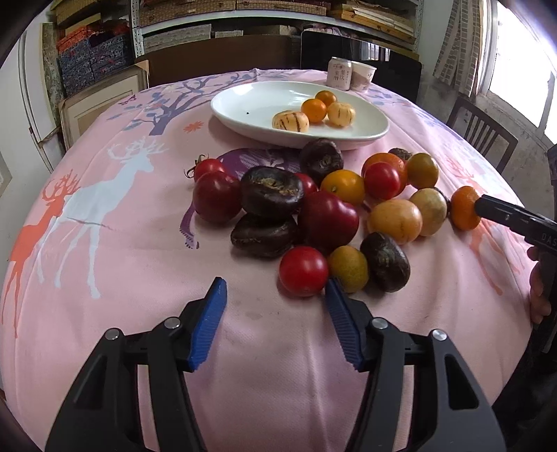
[INFO] camera-to-small red tomato at pixel (303, 271) distance: 12 centimeters
[INFO] larger camera distance point (230, 290) or point (291, 154): point (291, 154)
[INFO] depth reading for point (151, 225): 16 centimeters
[INFO] distance camera to point (417, 134): 30 centimeters
[INFO] depth at point (258, 220): 13 centimeters
[INFO] far object point (303, 289) vs point (285, 51): point (285, 51)
